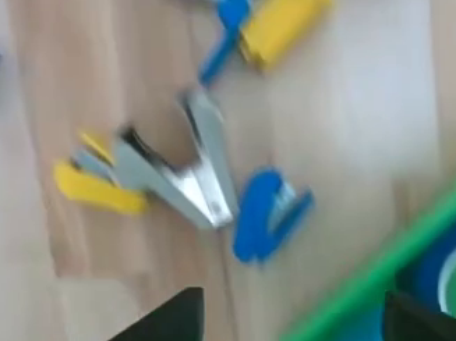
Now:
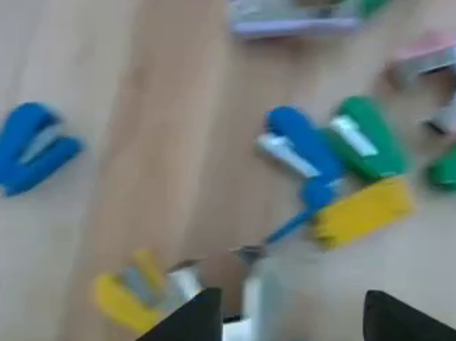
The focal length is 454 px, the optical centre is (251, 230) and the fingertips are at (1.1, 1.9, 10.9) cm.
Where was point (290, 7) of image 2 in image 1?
out of view
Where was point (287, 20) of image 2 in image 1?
out of view
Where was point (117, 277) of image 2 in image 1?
[75, 164]
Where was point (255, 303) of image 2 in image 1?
[205, 144]
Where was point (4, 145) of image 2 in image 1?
out of view
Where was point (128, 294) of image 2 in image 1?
[90, 176]
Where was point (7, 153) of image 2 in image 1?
out of view
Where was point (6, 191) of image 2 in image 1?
out of view
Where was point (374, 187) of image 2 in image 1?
out of view
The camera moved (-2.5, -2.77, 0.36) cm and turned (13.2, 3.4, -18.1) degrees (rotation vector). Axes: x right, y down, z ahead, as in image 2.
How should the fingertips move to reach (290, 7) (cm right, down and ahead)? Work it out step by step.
Same point in image 1: out of view, so can't triangulate
Depth by eye ≈ 19.3 cm
Right of the camera = (x − centre x) × depth ÷ focal length = (290 − 251) × 19.3 ÷ 454 = 1.7 cm
Down from the camera = (y − centre y) × depth ÷ focal length = (7 − 230) × 19.3 ÷ 454 = -9.5 cm
From the fingertips = (right, down, depth) − fingertips = (1.7, -9.5, 19.3) − (1.1, 1.9, 10.9) = (0.6, -11.4, 8.4) cm
Would closing now pinch that exact spot? no
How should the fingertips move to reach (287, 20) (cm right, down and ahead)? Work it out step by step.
Same point in image 1: out of view, so can't triangulate
Depth by eye ≈ 19.1 cm
Right of the camera = (x − centre x) × depth ÷ focal length = (287 − 251) × 19.1 ÷ 454 = 1.5 cm
Down from the camera = (y − centre y) × depth ÷ focal length = (20 − 230) × 19.1 ÷ 454 = -8.8 cm
From the fingertips = (right, down, depth) − fingertips = (1.5, -8.8, 19.1) − (1.1, 1.9, 10.9) = (0.4, -10.7, 8.2) cm
Would closing now pinch that exact spot? no
